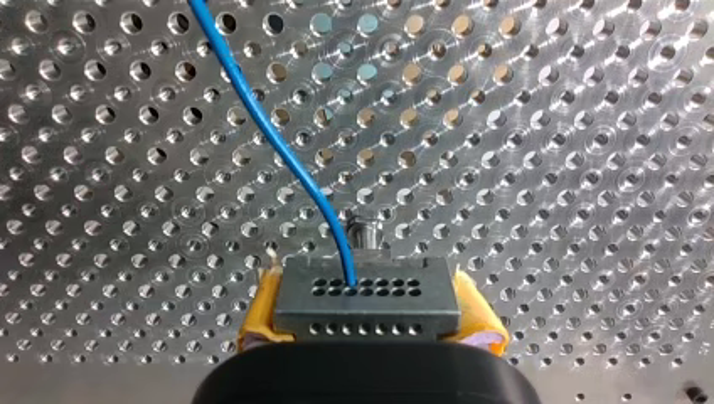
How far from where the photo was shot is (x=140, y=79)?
230 mm

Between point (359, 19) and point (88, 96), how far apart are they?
0.421 ft

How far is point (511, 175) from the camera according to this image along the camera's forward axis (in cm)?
25.4

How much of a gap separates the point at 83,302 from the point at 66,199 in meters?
0.066

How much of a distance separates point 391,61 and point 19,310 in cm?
25.2

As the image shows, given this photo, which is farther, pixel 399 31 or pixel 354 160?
pixel 354 160

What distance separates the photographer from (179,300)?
289 mm

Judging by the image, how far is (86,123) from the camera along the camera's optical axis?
239mm

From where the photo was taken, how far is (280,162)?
248 millimetres

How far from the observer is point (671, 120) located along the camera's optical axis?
0.785 feet

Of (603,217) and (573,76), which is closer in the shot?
(573,76)

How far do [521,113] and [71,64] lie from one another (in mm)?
204

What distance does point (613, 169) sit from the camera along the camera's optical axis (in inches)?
9.83

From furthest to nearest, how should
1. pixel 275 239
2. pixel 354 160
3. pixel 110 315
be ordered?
pixel 110 315
pixel 275 239
pixel 354 160

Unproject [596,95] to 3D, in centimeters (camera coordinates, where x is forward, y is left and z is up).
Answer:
(23.2, -10.8, 5.5)

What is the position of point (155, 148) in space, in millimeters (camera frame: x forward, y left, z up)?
(248, 99, 33)

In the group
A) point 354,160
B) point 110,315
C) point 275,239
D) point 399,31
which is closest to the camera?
point 399,31

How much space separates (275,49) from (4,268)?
19.5 cm

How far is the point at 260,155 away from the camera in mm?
247

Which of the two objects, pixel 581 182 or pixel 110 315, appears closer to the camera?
pixel 581 182

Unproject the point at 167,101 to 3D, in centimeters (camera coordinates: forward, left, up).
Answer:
(23.4, 8.8, 5.3)

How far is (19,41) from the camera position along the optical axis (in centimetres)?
22.1

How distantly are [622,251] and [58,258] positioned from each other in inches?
11.96
